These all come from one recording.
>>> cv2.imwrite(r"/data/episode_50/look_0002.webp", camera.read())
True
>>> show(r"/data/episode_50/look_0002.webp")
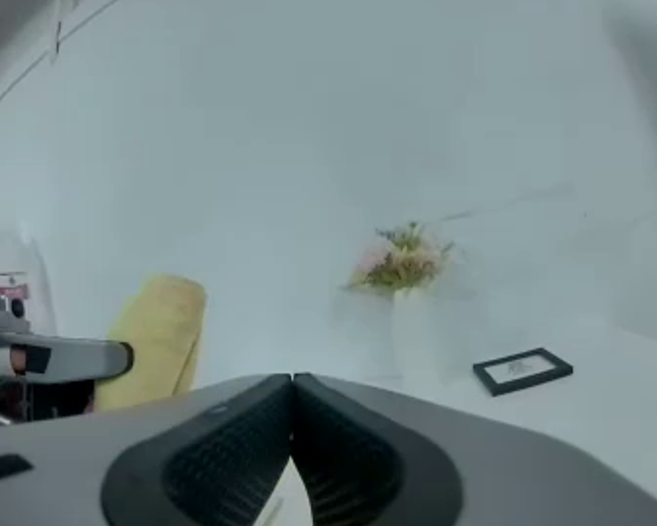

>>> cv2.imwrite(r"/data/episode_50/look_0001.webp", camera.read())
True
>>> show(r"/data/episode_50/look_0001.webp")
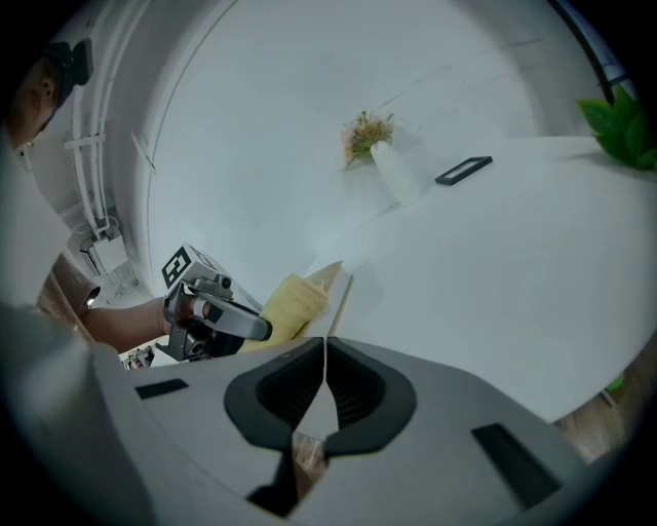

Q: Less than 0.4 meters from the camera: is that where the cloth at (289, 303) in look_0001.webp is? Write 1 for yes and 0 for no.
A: 1
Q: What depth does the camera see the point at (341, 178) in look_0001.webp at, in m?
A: 0.541
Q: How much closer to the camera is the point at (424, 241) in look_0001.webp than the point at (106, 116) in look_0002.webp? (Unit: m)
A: 0.500
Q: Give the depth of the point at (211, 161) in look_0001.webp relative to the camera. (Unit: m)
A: 0.629
